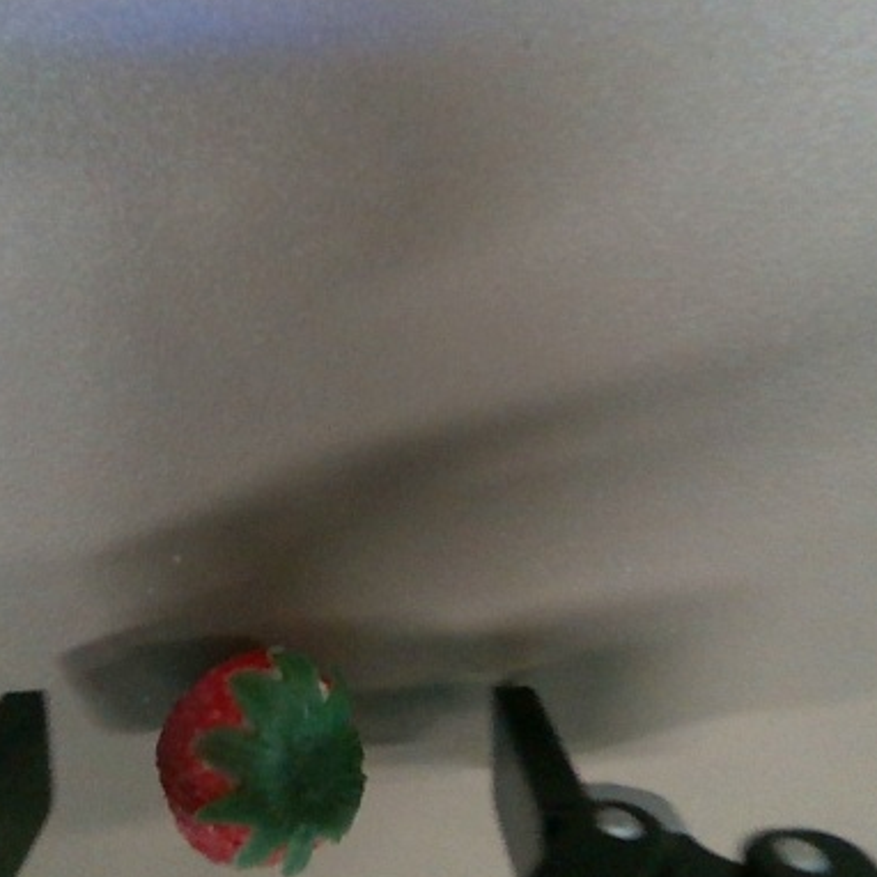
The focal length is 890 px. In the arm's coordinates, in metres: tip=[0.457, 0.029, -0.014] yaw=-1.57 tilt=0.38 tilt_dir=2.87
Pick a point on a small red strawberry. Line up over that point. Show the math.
Small red strawberry: pixel (260, 756)
Going straight down, the gripper lands at: (271, 714)
Error right in the picture ~ 0.003 m
Error up in the picture ~ 0.019 m, after correcting for the viewing angle (in raw pixels, the point is below the landing spot)
Picture right, in the arm's axes = (cos(yaw), sin(yaw)) = (cos(-1.57), sin(-1.57)) = (0.001, -1.000)
Picture up, in the arm's axes = (-sin(yaw), cos(yaw)) = (1.000, 0.001)
Move = error right * picture right + error up * picture up = 0.003 * (0.001, -1.000) + 0.019 * (1.000, 0.001) = (0.019, -0.003) m
New position = tip + move = (0.457, 0.029) + (0.019, -0.003) = (0.476, 0.026) m
Length of the move = sqrt(0.019**2 + (-0.003)**2) = 0.019 m
Lined up before the move (within 0.02 m)? 0.019 < 0.02, so yes
